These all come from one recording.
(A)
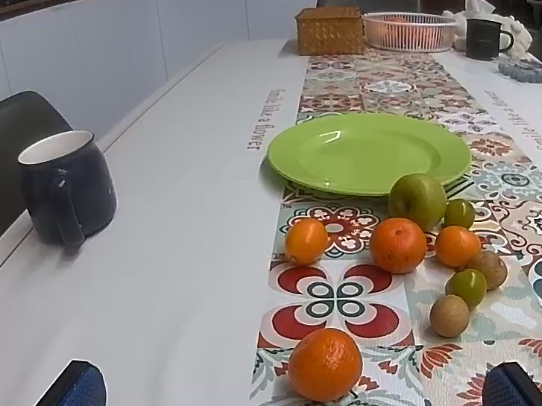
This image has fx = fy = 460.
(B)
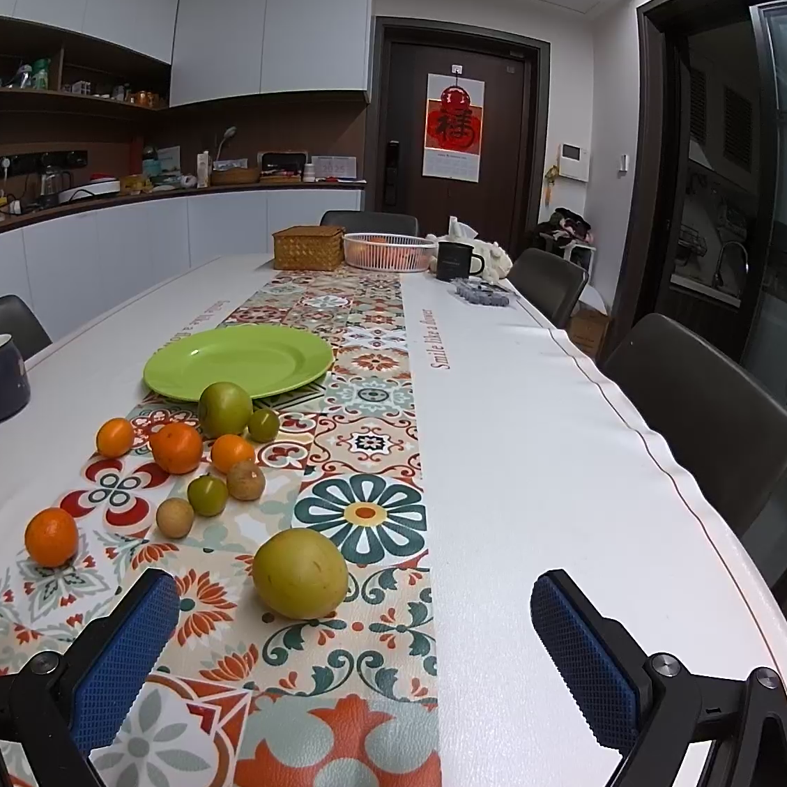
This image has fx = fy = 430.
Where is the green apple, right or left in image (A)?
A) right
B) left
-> A
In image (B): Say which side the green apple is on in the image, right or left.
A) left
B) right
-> A
